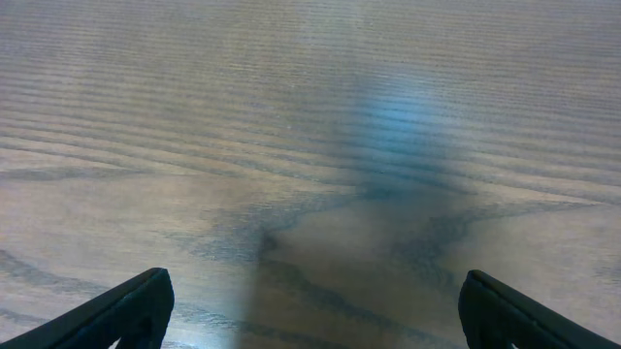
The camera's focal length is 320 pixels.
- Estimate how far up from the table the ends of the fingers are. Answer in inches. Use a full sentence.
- The tool tip's height over the table is 3 inches.
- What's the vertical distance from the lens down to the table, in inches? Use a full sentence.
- The lens's height over the table is 7 inches.
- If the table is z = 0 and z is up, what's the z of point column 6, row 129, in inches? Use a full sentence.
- Measured up from the table, point column 6, row 129 is at 0 inches.
